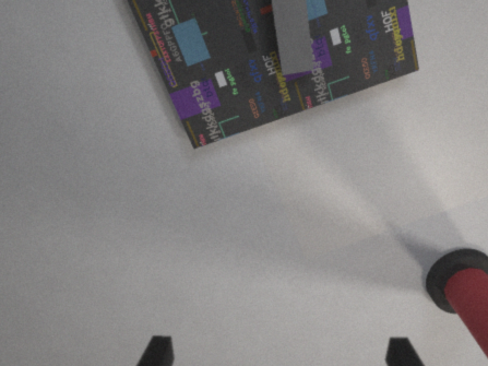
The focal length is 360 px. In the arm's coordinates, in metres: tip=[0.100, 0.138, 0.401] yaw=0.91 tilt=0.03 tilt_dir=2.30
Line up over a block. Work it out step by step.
Block: at (293, 35)
Spot straight below the gripper: (272, 129)
Offset right in the image ≈ 0.015 m
Offset up in the image ≈ 0.089 m
Image right, in the arm's axes = (cos(yaw), sin(yaw)) = (cos(0.91), sin(0.91)) = (0.614, 0.790)
Image up, in the arm's axes = (-sin(yaw), cos(yaw)) = (-0.790, 0.614)
Move = offset right * image right + offset up * image up = 0.015 * (0.614, 0.790) + 0.089 * (-0.790, 0.614) = (-0.061, 0.066) m
New position = tip + move = (0.100, 0.138) + (-0.061, 0.066) = (0.039, 0.204) m
Length of the move = sqrt((-0.061)^2 + 0.066^2) = 0.090 m
Lined up to begin with (within 0.02 m)? 0.090 >= 0.02, so no
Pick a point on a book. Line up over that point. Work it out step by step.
Book: at (242, 61)
Spot straight below the gripper: (272, 129)
Offset right in the image ≈ -0.029 m
Offset up in the image ≈ 0.067 m
Image right, in the arm's axes = (cos(yaw), sin(yaw)) = (cos(0.91), sin(0.91)) = (0.614, 0.790)
Image up, in the arm's axes = (-sin(yaw), cos(yaw)) = (-0.790, 0.614)
Move = offset right * image right + offset up * image up = -0.029 * (0.614, 0.790) + 0.067 * (-0.790, 0.614) = (-0.071, 0.018) m
New position = tip + move = (0.100, 0.138) + (-0.071, 0.018) = (0.029, 0.156) m
Length of the move = sqrt((-0.071)^2 + 0.018^2) = 0.073 m
Lined up to begin with (within 0.02 m)? 0.073 >= 0.02, so no
